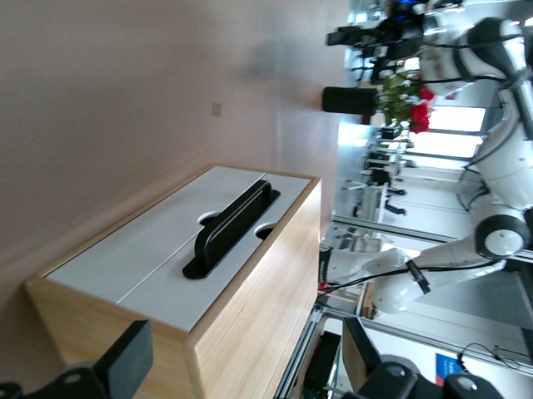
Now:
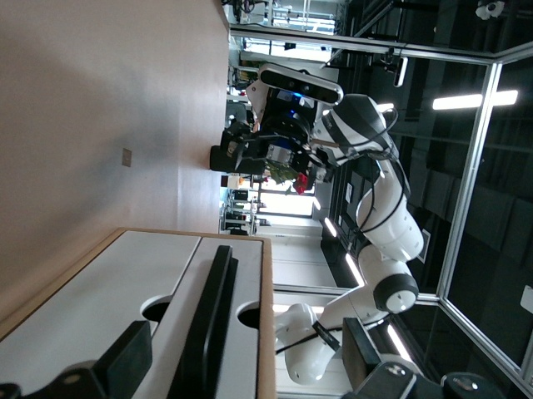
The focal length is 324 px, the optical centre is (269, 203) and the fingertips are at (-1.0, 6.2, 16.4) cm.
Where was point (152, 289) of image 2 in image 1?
[211, 207]
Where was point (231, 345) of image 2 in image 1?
[238, 246]
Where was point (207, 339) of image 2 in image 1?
[211, 234]
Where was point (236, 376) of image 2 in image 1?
[232, 262]
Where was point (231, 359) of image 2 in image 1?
[234, 253]
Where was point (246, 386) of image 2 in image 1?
[235, 268]
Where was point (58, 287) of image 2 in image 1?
[161, 199]
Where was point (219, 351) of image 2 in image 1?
[228, 247]
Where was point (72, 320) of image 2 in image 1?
[161, 219]
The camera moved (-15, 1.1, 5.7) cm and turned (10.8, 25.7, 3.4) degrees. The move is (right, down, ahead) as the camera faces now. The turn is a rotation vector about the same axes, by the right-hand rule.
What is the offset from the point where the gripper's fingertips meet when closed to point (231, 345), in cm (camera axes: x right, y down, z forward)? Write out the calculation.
Same point in image 1: (238, 246)
Lens distortion: small
Corrected for the turn = (238, 246) rotated by (-10.8, -25.7, -3.4) degrees = (72, 332)
Disparity in x = 72 - 231 = -159 px
Pixels from centre = 72 - 269 = -197 px
Depth = (focal length * move right - pixels from centre * move ahead) / disparity = (324 * (-15) - (-197) * 5.7) / (-159) = (-4860 - (-1122.9)) / (-159) = -3737.1 / (-159) = 23.5 cm
Right of the camera = (x - centre x) * depth / focal length = (231 - 269) * 23.5 / 324 = -2.8 cm
Down from the camera = (y - centre y) * depth / focal length = (345 - 203) * 23.5 / 324 = 10.3 cm
Offset = (right, down, depth) - fingertips = (-2.8, 10.3, 23.5) - (-1.0, 6.2, 16.4) = (-1.8, 4.1, 7.1) cm
Between the fingers? no
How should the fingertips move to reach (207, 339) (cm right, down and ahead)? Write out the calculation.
Same point in image 1: (211, 234)
Lens distortion: small
Corrected for the turn = (211, 234) rotated by (-10.8, -25.7, -3.4) degrees = (32, 322)
Disparity in x = 32 - 207 = -175 px
Pixels from centre = 32 - 269 = -237 px
Depth = (focal length * move right - pixels from centre * move ahead) / disparity = (324 * (-15) - (-237) * 5.7) / (-175) = (-4860 - (-1350.9)) / (-175) = -3509.1 / (-175) = 20.1 cm
Right of the camera = (x - centre x) * depth / focal length = (207 - 269) * 20.1 / 324 = -3.8 cm
Down from the camera = (y - centre y) * depth / focal length = (339 - 203) * 20.1 / 324 = 8.4 cm
Offset = (right, down, depth) - fingertips = (-3.8, 8.4, 20.1) - (-1.0, 6.2, 16.4) = (-2.8, 2.2, 3.7) cm
Between the fingers? no
